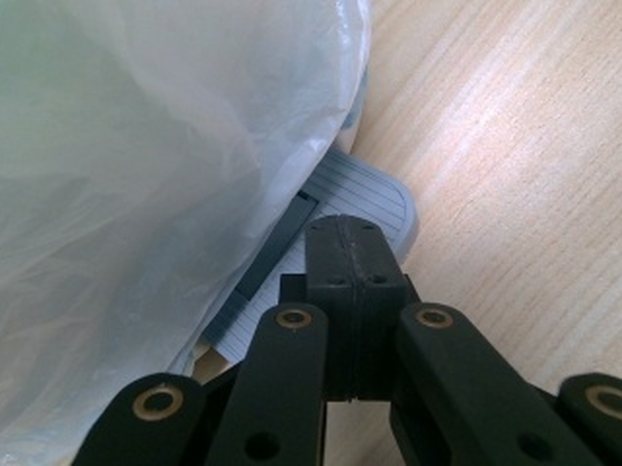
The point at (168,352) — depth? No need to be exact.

9 centimeters

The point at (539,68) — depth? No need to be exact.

13 centimeters

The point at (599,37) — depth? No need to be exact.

12 centimeters

